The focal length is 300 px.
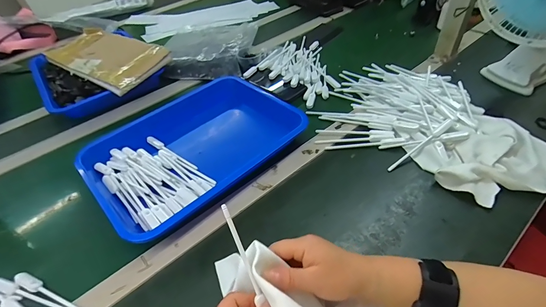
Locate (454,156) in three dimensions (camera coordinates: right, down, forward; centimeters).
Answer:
(29.9, 0.5, 49.5)

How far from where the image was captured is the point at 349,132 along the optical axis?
1.866ft

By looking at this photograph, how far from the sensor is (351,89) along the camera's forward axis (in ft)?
2.190

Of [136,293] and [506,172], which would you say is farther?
[506,172]

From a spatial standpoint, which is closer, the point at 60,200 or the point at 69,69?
the point at 60,200

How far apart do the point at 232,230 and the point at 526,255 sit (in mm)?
744

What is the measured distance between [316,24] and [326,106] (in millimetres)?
456

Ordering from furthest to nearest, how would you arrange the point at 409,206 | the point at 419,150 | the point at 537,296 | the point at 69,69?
1. the point at 69,69
2. the point at 419,150
3. the point at 409,206
4. the point at 537,296

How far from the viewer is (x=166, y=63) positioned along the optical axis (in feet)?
2.364

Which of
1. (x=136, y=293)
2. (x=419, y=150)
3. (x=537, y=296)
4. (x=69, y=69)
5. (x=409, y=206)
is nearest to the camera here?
(x=537, y=296)

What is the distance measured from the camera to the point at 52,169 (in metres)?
0.580

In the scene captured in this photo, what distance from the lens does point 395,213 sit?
445 millimetres

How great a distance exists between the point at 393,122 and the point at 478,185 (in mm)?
174

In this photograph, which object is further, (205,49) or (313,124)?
(205,49)

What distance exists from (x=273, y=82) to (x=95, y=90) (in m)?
0.416

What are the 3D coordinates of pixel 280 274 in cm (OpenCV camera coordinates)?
(0.8, 12.4, 30.7)

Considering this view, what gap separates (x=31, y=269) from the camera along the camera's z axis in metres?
0.527

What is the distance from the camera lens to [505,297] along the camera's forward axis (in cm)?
30.1

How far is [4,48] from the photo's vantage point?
0.921m

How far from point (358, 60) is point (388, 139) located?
30.2cm

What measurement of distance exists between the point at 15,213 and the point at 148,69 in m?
0.382

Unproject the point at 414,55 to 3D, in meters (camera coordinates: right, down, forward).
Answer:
(0.354, -0.245, 0.749)

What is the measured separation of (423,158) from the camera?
511mm
